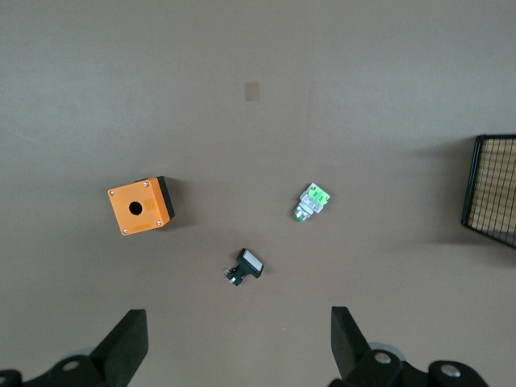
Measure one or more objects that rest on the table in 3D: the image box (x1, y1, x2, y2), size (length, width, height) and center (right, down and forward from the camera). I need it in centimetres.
orange box: [107, 176, 174, 236], [7.9, 7.8, 6.4], [-18.7, 1.6, 52.1] cm

